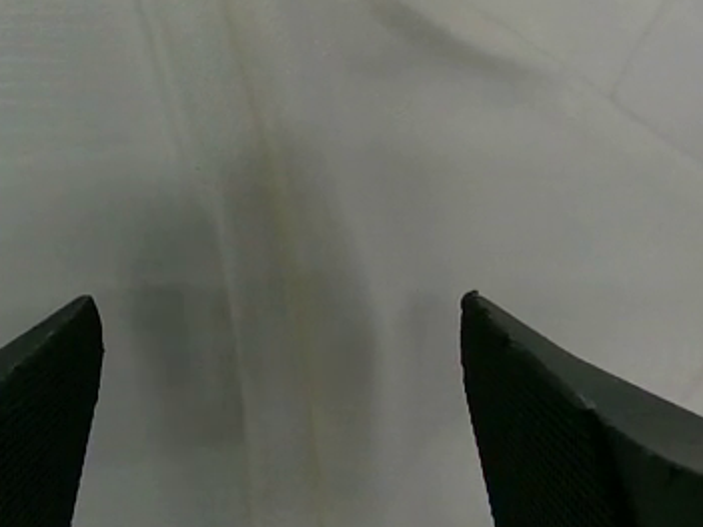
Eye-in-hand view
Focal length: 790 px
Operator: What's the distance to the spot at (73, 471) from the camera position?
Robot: 13.1 cm
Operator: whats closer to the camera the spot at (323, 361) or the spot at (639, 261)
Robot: The spot at (323, 361)
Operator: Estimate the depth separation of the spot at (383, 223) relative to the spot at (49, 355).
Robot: 5.8 cm
